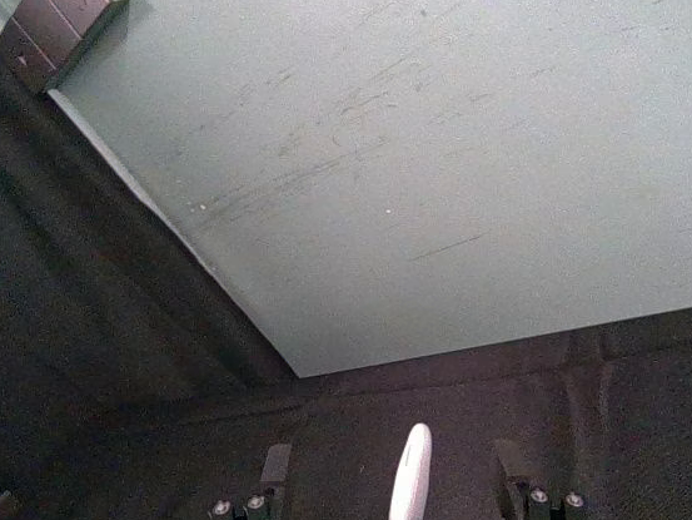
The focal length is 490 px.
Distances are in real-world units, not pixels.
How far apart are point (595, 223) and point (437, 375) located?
0.371 m

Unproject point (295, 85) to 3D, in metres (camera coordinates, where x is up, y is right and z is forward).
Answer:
(0.243, -0.070, 0.697)

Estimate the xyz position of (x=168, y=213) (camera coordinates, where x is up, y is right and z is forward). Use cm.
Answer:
(8.8, -33.8, 94.9)

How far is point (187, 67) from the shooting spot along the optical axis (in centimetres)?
74.2

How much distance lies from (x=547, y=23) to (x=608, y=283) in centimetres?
36.7

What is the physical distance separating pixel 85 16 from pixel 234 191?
0.318m

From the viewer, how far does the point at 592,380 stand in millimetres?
337

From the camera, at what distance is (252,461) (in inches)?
19.41

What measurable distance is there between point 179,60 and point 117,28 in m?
0.106

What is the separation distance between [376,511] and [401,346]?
572 mm

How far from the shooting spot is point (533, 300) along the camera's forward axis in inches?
29.89

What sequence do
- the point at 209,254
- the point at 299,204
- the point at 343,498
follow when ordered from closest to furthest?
1. the point at 343,498
2. the point at 299,204
3. the point at 209,254

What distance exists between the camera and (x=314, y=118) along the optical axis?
71.5 cm

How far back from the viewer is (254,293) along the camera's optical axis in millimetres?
991

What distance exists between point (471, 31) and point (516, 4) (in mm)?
55

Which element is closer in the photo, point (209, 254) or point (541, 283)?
point (541, 283)

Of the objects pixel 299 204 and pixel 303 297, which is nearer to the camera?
pixel 299 204

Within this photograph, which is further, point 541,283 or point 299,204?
point 299,204

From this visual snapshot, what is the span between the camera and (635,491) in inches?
10.48

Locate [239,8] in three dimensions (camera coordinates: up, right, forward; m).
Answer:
(0.332, -0.140, 0.661)

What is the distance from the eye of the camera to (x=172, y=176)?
2.909ft

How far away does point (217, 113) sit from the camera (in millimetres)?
772

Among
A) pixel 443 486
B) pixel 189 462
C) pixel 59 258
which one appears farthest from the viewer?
pixel 59 258
